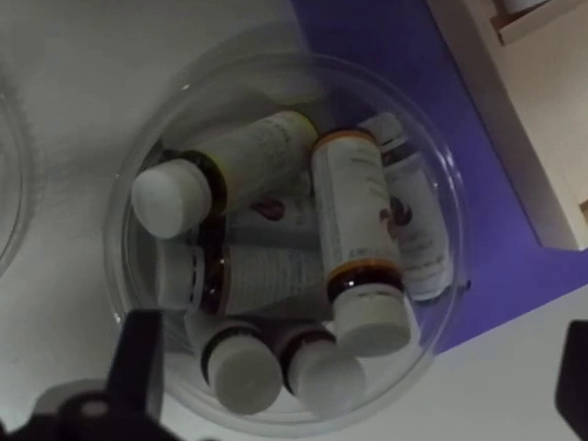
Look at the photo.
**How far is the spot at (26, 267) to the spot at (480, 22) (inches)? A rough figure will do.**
8in

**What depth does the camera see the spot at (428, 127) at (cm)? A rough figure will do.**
32cm

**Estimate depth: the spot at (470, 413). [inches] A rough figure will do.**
13in

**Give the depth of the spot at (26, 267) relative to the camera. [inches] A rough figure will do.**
11in

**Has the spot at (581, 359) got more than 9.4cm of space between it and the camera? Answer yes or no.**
Yes

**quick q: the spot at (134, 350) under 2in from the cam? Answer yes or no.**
No

